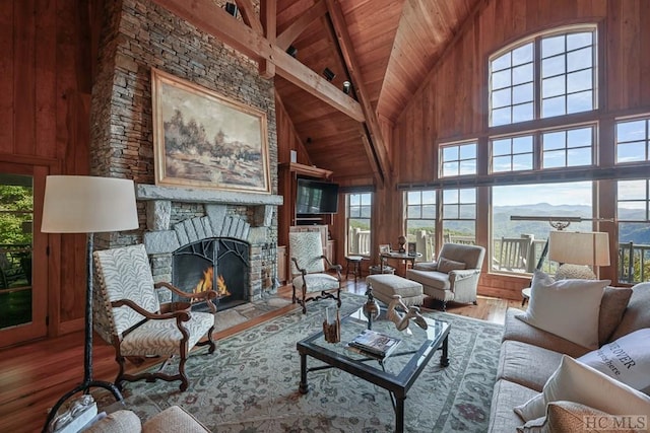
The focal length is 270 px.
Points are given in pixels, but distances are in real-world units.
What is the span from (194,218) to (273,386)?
2.29 metres

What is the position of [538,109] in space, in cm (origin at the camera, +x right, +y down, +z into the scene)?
(347, -175, 440)

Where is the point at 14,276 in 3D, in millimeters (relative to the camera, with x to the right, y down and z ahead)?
(-3199, 618, 2793)

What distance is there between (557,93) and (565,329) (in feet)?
13.5

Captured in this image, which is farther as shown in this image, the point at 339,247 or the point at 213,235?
the point at 339,247

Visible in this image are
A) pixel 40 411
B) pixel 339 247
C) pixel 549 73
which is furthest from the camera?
pixel 339 247

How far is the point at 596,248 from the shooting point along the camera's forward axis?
2.56 m

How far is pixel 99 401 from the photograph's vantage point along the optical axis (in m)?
1.95

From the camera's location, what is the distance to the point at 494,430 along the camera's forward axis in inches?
46.2

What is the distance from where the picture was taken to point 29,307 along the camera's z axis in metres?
2.86

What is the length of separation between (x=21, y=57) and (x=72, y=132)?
0.77 m

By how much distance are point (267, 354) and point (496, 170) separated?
4697mm

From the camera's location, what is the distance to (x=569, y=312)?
6.55 feet

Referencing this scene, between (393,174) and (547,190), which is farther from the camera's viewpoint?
(393,174)

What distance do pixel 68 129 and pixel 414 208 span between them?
18.0ft

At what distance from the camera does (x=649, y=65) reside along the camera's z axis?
3645 mm

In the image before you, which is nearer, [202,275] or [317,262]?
[202,275]

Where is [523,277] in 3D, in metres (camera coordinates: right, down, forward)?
(3.26, 1.00, 4.45)

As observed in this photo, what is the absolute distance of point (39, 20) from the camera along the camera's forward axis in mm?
2844

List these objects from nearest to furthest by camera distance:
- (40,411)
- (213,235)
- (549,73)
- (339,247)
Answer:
(40,411), (213,235), (549,73), (339,247)

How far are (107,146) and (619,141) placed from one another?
6.57 meters

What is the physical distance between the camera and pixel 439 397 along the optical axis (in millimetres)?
2023

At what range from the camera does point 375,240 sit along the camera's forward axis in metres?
6.05
